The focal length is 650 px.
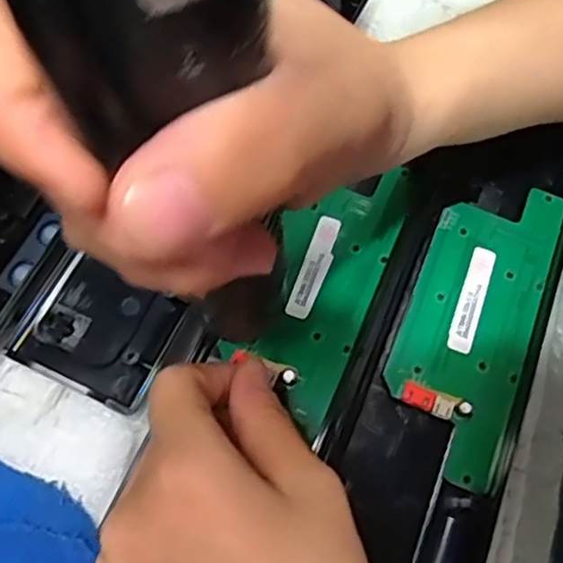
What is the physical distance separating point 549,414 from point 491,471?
0.04 meters

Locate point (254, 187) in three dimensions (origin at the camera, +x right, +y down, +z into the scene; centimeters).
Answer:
(-0.4, -1.7, 11.0)

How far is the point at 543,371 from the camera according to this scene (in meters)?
0.28

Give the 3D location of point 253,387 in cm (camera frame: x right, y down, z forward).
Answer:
(-0.8, 3.6, 24.2)

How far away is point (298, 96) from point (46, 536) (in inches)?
8.58

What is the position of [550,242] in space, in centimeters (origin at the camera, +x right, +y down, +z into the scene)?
(12.7, -1.9, 29.0)

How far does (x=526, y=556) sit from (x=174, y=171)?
0.23 metres

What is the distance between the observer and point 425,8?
35.4 cm

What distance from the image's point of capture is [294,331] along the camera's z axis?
0.29m

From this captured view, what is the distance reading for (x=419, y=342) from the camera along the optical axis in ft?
0.92

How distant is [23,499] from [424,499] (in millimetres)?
157

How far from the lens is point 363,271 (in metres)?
0.29

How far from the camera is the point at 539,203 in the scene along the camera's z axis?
295mm

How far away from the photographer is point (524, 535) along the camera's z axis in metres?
0.27

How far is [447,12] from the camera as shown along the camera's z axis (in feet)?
1.15

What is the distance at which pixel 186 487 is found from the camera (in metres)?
0.19

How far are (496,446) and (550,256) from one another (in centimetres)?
8.8
